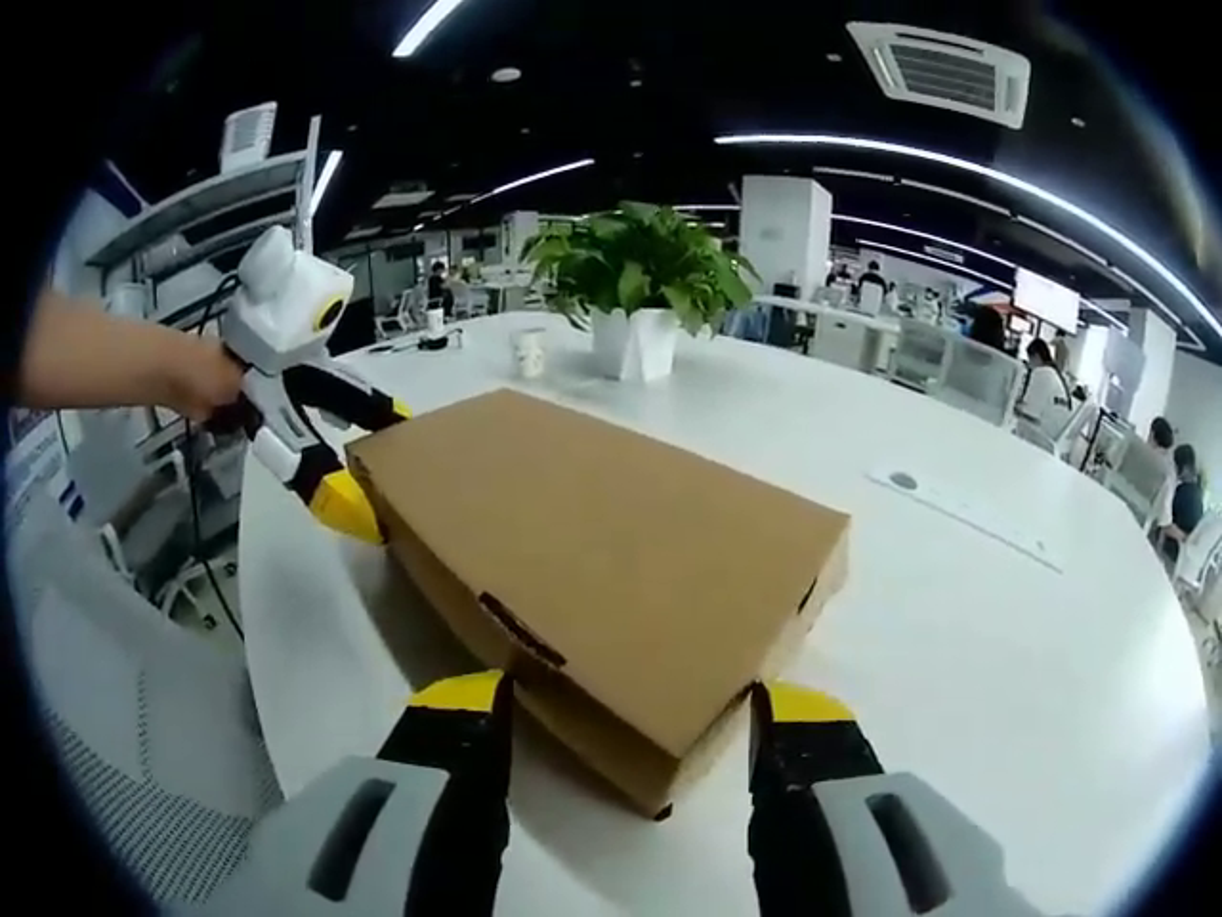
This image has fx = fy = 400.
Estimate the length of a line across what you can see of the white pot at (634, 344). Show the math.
Real size: about 13.7 cm
Edges: (594, 345), (674, 345)
Size in the image = 674 - 594 = 80 px
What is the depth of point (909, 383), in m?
2.359
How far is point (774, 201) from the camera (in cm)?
407.6
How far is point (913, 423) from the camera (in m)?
0.587
